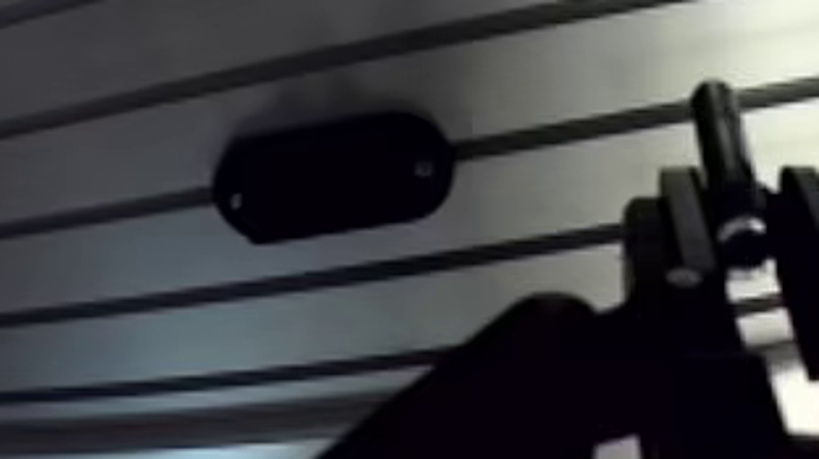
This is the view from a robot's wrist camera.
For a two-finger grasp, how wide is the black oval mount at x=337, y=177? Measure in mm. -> 44 mm
